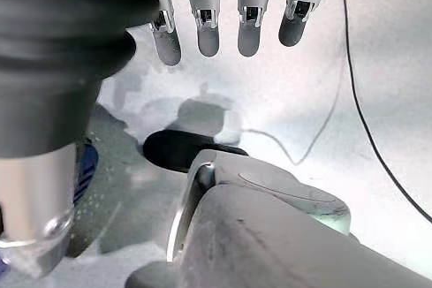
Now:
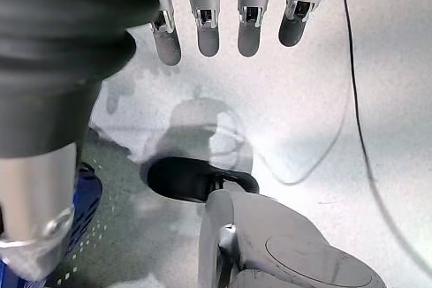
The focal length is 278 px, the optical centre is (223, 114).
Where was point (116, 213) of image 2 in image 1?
[112, 183]
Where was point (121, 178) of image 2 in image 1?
[118, 150]
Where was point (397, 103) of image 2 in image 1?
[392, 83]
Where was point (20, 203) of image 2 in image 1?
on the gripper
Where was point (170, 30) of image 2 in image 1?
on the gripper
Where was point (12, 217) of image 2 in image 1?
on the gripper
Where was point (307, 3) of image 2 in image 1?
on the gripper
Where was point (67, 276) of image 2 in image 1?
hidden
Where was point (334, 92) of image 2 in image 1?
[329, 70]
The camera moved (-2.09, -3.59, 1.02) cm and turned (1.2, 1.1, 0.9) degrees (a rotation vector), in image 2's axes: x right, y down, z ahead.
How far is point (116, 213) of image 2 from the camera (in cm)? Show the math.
In image 1: (112, 183)
Lens distortion: small
With the camera's turn undone = (112, 183) rotated by (-1.2, -1.1, -0.9) degrees = (106, 192)
Shift in y = 192 − 213 = -21 px
Pixels from centre = 192 − 114 = 78 px
Depth = (focal length × move down − pixels from centre × move ahead) / shift = (278 × (-3.59) − 78 × 1.02) / (-21) = (-998.02 − 79.56) / (-21) = -1077.58 / (-21) = 51.3 cm
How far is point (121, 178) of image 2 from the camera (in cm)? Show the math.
In image 1: (118, 150)
Lens distortion: small
With the camera's turn undone = (118, 150) rotated by (-1.2, -1.1, -0.9) degrees = (112, 158)
Shift in y = 158 − 178 = -20 px
Pixels from centre = 158 − 114 = 44 px
Depth = (focal length × move down − pixels from centre × move ahead) / shift = (278 × (-3.59) − 44 × 1.02) / (-20) = (-998.02 − 44.88) / (-20) = -1042.9 / (-20) = 52.1 cm
